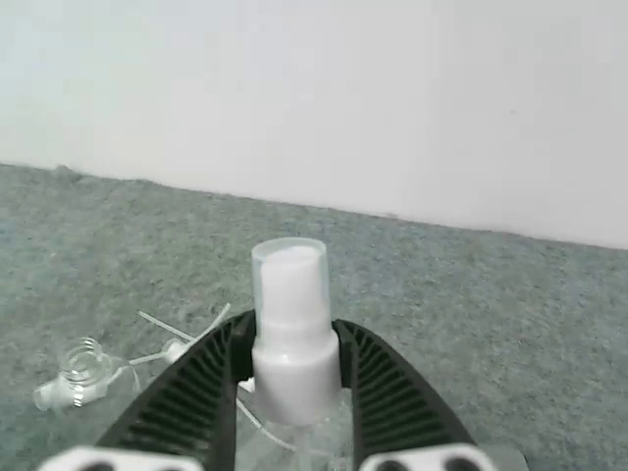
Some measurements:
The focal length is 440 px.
<question>Along the viewing direction, how far away is the spot at pixel 124,71?
[A] 9.2cm [B] 19.4cm [C] 40.8cm</question>
<answer>C</answer>
<question>Give me the depth of the spot at pixel 346,103.
[A] 67.0cm [B] 39.9cm</question>
<answer>B</answer>
<question>Could you estimate how far the spot at pixel 38,183 is from the camera?
[A] 27.8cm [B] 47.8cm</question>
<answer>B</answer>
<question>I want to know how far the spot at pixel 457,125 is from the camera.
[A] 18.2cm [B] 39.8cm</question>
<answer>B</answer>
<question>Work out whether the spot at pixel 623,23 or the spot at pixel 280,297 is the more distant one.
[A] the spot at pixel 623,23 [B] the spot at pixel 280,297</question>
<answer>A</answer>
<question>Estimate the camera's range to the spot at pixel 171,302.
[A] 73.6cm [B] 7.9cm [C] 35.0cm [D] 16.6cm</question>
<answer>C</answer>
<question>Estimate how far the spot at pixel 457,125 lies from the spot at pixel 623,23 in the physical scene.
[A] 45.4cm [B] 24.8cm [C] 13.5cm [D] 83.2cm</question>
<answer>C</answer>
